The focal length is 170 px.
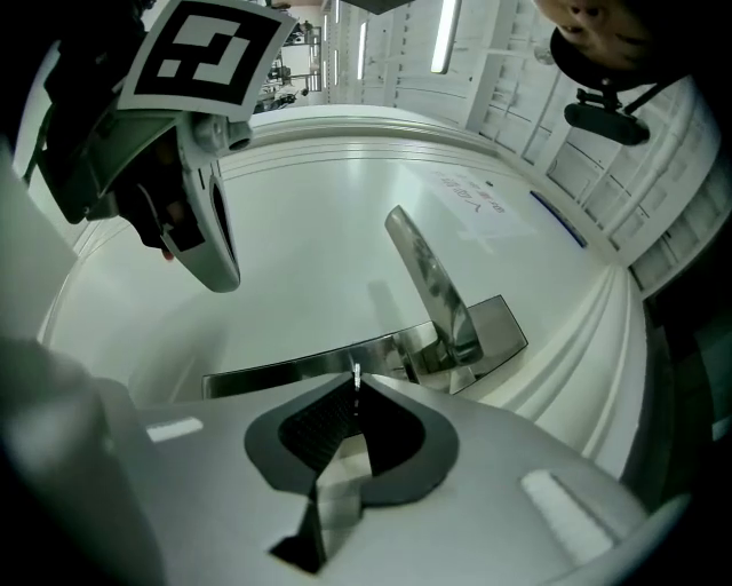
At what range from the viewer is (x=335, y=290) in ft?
0.571

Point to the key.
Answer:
(356,377)

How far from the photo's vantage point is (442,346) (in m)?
0.097

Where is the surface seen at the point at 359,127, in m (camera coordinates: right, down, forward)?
(-0.016, -0.632, 0.533)

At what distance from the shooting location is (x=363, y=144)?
0.478 meters

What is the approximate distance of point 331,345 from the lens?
143 mm

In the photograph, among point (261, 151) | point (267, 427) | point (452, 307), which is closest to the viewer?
point (267, 427)

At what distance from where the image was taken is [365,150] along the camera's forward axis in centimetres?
44.1

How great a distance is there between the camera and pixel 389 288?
18.0 centimetres

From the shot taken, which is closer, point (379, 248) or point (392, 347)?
point (392, 347)

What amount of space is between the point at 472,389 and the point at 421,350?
0.061 metres

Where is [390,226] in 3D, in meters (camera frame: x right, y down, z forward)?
(0.023, -0.053, 0.140)

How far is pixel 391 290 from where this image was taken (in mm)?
179

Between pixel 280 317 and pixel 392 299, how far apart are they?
111 mm

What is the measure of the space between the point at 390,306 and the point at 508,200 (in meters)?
0.486

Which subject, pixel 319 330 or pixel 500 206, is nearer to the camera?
pixel 319 330

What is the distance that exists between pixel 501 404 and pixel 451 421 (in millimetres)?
124

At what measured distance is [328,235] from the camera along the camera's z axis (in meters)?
0.219
